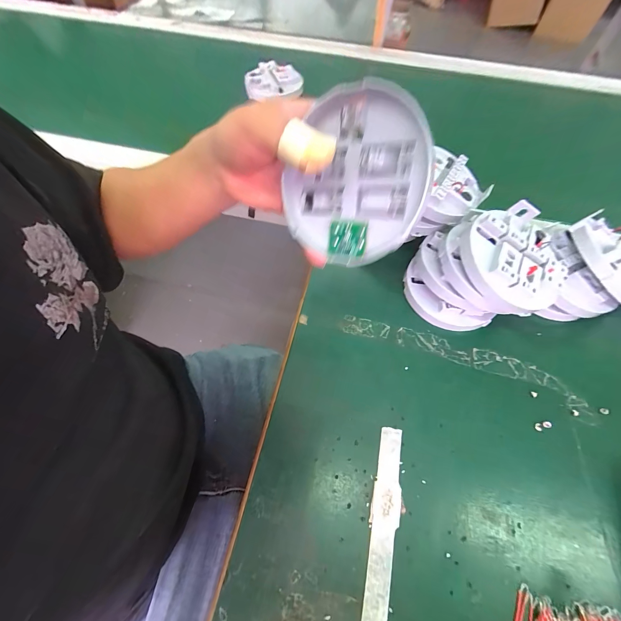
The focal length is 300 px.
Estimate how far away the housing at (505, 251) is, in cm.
29.0
